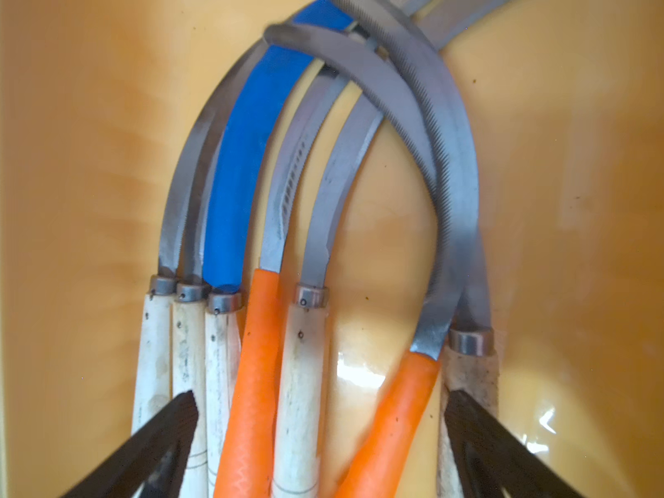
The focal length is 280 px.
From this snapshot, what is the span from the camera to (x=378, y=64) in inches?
4.65

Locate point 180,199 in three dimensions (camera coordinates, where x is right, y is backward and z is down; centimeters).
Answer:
(-8.6, -15.6, -2.6)

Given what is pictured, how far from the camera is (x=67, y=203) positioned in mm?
128

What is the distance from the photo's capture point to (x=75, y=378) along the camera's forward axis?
0.140 meters

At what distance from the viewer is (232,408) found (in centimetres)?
13.5

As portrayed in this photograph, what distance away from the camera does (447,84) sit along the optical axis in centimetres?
10.9

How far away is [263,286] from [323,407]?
6.2 cm

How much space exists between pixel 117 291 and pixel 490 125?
20.4 cm

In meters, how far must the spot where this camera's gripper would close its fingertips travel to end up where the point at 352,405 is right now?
0.059

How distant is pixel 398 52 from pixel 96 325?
194 mm

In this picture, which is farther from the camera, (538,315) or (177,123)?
(177,123)

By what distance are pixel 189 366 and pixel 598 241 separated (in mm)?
195

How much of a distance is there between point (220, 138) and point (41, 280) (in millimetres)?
103

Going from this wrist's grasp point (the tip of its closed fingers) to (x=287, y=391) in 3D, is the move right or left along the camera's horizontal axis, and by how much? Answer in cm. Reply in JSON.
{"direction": "left", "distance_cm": 1.8}

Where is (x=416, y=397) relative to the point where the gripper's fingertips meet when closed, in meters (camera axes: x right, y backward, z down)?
(0.038, -0.025, 0.009)

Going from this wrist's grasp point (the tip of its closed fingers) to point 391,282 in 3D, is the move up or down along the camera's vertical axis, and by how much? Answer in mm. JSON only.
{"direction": "up", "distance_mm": 35}

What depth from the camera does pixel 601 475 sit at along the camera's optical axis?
119 mm

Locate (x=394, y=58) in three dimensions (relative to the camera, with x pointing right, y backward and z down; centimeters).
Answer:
(2.6, -11.6, -7.4)

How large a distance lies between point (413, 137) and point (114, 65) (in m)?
0.150

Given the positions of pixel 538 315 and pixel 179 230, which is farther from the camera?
pixel 179 230

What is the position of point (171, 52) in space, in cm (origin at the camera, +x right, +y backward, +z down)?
(-9.0, -15.2, -10.2)

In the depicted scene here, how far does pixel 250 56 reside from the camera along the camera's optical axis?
143 mm

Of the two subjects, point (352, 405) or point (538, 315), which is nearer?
point (538, 315)

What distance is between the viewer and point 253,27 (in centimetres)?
14.3

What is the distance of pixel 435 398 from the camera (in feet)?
0.429
